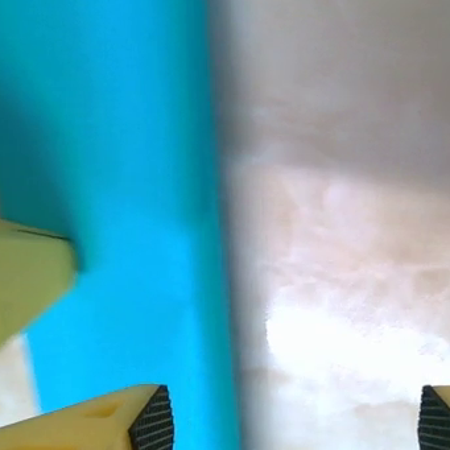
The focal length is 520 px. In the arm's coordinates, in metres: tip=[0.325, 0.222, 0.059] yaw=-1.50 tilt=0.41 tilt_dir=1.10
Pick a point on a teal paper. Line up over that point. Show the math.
Teal paper: at (87, 19)
Where the gripper would land: (361, 303)
Error right in the image ≈ -0.076 m
Error up in the image ≈ 0.075 m
Image right, in the arm's axes = (cos(yaw), sin(yaw)) = (cos(-1.50), sin(-1.50)) = (0.071, -0.997)
Image up, in the arm's axes = (-sin(yaw), cos(yaw)) = (0.997, 0.071)
Move = error right × image right + error up × image up = -0.076 × (0.071, -0.997) + 0.075 × (0.997, 0.071) = (0.069, 0.081) m
Target = tip + move = (0.325, 0.222) + (0.069, 0.081) = (0.394, 0.303) m
Distance to move = √(0.069² + 0.081²) = 0.106 m
Already lined up (within 0.02 m)? 0.106 ≥ 0.02, so no
